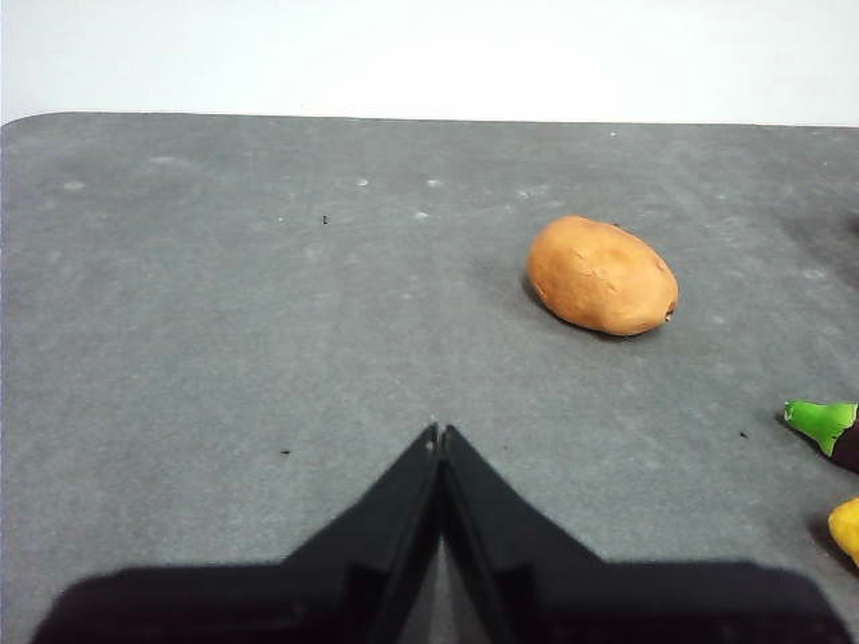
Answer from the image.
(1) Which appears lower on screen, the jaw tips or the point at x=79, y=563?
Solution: The point at x=79, y=563.
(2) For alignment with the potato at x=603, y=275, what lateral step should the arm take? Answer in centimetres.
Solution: Right: 9.0 cm.
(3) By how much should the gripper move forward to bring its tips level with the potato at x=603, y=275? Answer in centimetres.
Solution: About 21.0 cm.
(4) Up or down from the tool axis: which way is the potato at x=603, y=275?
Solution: Down.
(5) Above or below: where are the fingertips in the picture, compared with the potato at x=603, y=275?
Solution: Below.
